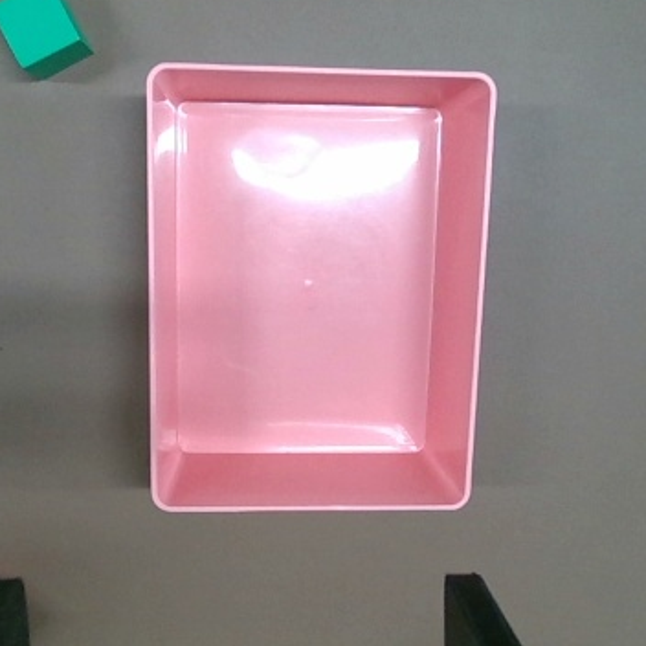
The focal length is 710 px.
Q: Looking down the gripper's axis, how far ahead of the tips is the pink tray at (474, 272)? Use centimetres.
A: 37.2 centimetres
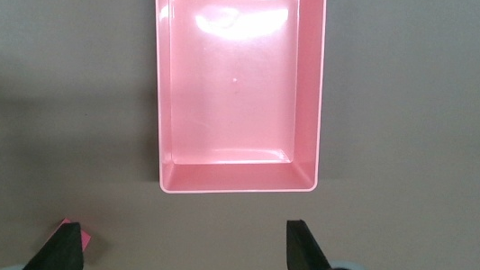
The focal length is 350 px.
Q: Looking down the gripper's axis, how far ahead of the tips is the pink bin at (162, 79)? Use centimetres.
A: 37.9 centimetres
